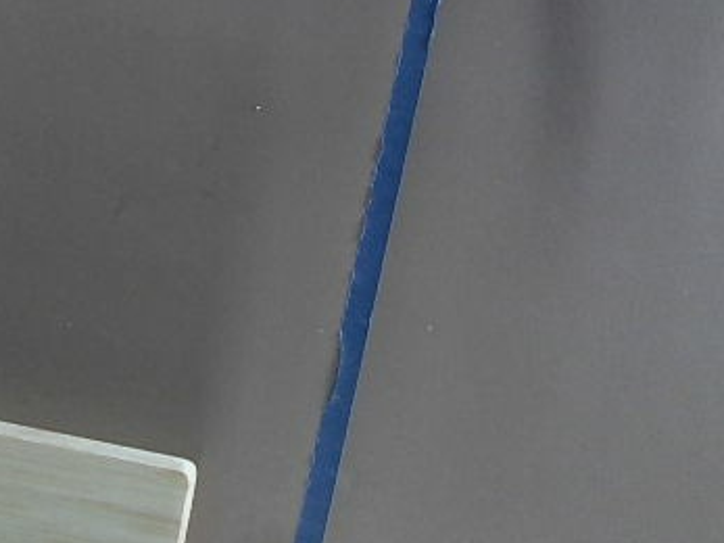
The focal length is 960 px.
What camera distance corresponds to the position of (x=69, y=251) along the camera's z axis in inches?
13.84

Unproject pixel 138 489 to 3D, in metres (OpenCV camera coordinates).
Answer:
(-0.080, 0.078, 0.348)

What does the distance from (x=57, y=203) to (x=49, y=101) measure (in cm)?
3.8

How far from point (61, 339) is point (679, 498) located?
23.3cm

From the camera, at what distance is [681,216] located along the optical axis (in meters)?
0.35

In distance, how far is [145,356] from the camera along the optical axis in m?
0.35

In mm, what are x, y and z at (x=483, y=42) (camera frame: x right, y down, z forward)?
(44, -83, 350)

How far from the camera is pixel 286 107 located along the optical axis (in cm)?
35.0

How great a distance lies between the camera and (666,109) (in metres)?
0.35

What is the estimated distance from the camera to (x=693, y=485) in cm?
36.1

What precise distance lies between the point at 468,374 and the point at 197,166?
125 millimetres

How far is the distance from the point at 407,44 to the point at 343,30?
0.02 m

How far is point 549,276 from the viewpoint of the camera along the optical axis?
356 mm

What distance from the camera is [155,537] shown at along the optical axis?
35.0cm

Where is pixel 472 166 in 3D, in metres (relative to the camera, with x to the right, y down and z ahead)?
(0.040, -0.039, 0.352)

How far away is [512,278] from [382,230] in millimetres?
50

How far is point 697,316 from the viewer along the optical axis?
0.36 meters

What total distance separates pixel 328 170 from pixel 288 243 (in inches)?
1.20
